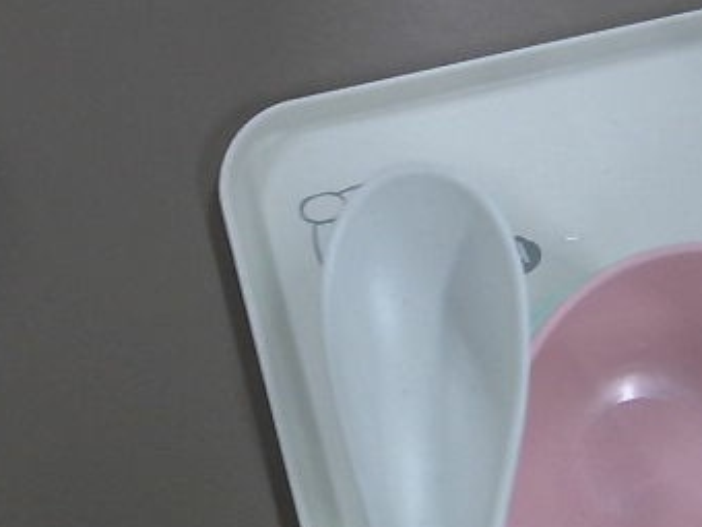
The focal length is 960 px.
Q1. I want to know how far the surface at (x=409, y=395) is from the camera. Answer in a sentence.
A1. From the lens, the surface at (x=409, y=395) is about 7.0 in away.

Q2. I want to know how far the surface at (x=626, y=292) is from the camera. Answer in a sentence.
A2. From the lens, the surface at (x=626, y=292) is about 11.4 in away.

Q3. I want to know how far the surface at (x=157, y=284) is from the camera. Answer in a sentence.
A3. From the lens, the surface at (x=157, y=284) is about 14.3 in away.

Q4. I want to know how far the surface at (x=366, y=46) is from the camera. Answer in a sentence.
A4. From the lens, the surface at (x=366, y=46) is about 15.4 in away.

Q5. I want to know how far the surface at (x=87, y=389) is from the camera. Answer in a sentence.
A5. From the lens, the surface at (x=87, y=389) is about 13.9 in away.

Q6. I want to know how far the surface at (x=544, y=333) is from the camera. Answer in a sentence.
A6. From the lens, the surface at (x=544, y=333) is about 10.5 in away.

